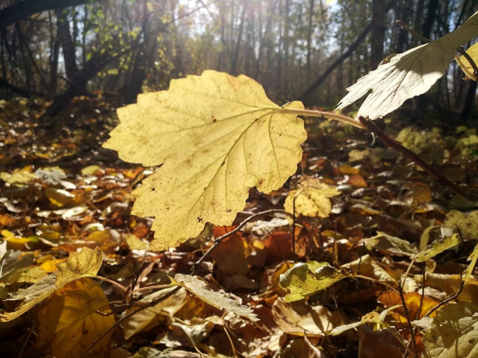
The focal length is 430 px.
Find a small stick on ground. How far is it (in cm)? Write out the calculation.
Location: (234, 232)
Endpoints: (191, 269), (280, 209)
Apparent size = √((280 − 191)² + (269 − 209)²) = 107 px
Actual size ≈ 6.5 cm
Distance from the camera = focal length × actual size / apparent size = 430 × 6.5 / 107 = 26.1 cm
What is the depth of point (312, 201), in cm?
29.4
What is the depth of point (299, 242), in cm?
30.2
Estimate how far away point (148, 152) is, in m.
0.191
